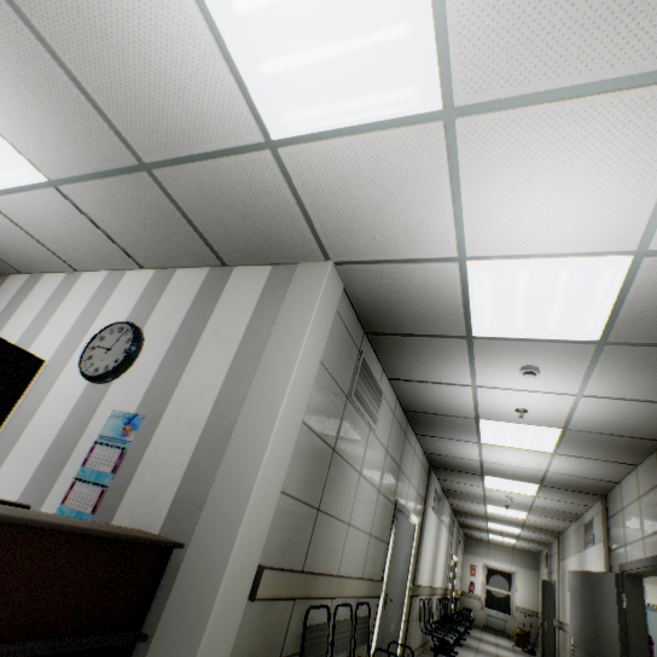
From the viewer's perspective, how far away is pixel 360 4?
1.63 meters

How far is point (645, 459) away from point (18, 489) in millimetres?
6539

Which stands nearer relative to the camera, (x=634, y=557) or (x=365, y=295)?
(x=365, y=295)

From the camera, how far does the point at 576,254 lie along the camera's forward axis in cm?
235

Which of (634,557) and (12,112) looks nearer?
(12,112)

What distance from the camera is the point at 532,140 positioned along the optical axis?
1.87 m

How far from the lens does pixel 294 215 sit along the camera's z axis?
2.73 metres

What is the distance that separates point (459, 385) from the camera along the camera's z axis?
13.9ft

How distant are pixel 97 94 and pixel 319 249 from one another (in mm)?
1579

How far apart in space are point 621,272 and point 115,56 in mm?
3113

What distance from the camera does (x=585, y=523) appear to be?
24.8 feet

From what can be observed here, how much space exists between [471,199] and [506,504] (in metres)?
8.92

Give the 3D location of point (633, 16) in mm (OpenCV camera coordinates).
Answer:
(1105, -1124, 1412)

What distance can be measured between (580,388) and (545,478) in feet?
11.8

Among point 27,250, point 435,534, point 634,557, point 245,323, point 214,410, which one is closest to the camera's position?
point 214,410

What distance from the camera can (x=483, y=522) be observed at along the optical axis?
11965mm

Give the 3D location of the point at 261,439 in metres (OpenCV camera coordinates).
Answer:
(-0.41, 0.69, 2.36)

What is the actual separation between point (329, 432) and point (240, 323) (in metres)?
1.14

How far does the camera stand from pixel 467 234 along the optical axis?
8.02 feet

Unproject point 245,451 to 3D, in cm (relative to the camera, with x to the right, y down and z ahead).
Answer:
(-50, 76, 235)

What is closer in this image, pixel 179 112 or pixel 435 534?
pixel 179 112

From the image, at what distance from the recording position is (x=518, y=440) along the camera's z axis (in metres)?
5.16

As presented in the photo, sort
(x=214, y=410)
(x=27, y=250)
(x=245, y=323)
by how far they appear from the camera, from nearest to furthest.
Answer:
(x=214, y=410)
(x=245, y=323)
(x=27, y=250)
